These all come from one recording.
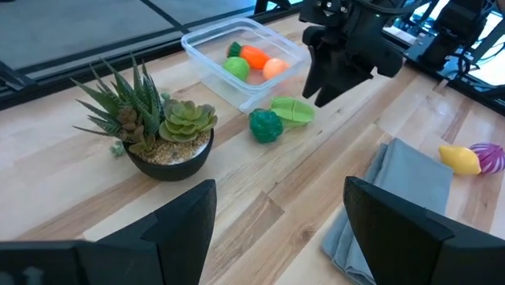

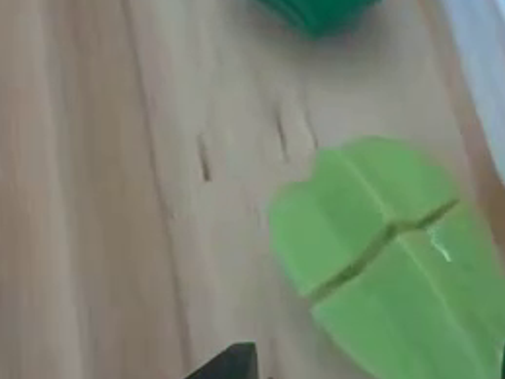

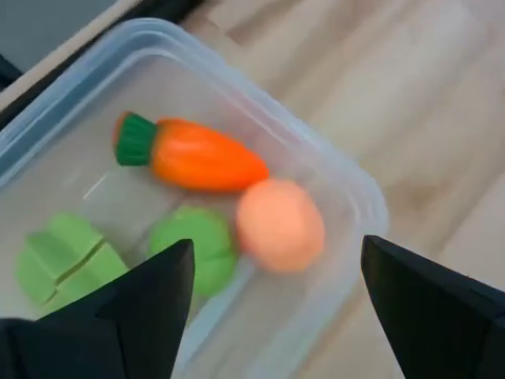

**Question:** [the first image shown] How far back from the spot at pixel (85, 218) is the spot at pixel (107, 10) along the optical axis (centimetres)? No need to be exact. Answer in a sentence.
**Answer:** The spot at pixel (107, 10) is 197 cm farther back.

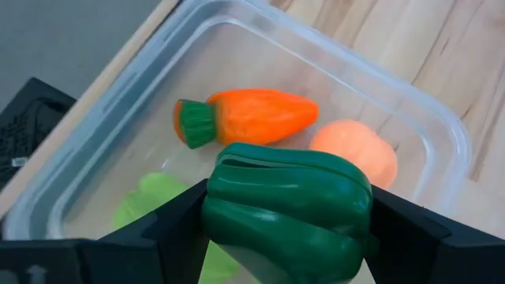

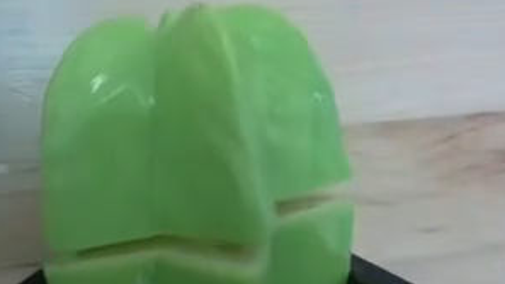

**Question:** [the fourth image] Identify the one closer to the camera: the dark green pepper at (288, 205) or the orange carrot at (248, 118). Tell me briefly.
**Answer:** Closer: the dark green pepper

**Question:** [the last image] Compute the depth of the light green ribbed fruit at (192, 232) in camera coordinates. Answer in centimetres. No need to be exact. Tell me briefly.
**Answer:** 7 cm or so.

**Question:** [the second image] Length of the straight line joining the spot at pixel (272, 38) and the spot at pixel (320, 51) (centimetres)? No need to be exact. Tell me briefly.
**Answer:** ~2 cm

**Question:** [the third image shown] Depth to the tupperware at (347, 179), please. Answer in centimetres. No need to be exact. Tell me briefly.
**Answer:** About 24 cm.

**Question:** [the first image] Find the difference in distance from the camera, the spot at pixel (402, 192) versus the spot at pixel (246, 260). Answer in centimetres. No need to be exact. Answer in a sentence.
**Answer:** My estimate is 7 cm.

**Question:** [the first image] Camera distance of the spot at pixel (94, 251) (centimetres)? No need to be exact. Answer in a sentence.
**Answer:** I'd estimate 4 cm.

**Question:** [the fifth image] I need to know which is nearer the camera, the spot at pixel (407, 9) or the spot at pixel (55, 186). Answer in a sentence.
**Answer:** The spot at pixel (55, 186) is the nearer one.

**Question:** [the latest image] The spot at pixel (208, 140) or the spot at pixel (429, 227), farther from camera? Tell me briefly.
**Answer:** Probably the spot at pixel (429, 227).

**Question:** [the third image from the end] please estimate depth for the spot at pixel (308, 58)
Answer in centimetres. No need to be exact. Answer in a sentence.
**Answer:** The camera is 25 cm from the spot at pixel (308, 58).

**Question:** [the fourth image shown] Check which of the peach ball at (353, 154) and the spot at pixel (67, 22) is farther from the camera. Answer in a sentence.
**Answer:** It's the spot at pixel (67, 22).

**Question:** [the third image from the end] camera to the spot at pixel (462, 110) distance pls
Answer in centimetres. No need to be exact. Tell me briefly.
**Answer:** Roughly 26 cm.

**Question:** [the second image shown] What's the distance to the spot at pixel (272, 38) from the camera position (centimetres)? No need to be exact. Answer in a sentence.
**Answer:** That's 22 cm.

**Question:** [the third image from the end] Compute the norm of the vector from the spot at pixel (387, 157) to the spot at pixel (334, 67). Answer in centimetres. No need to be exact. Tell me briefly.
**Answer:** About 8 cm apart.

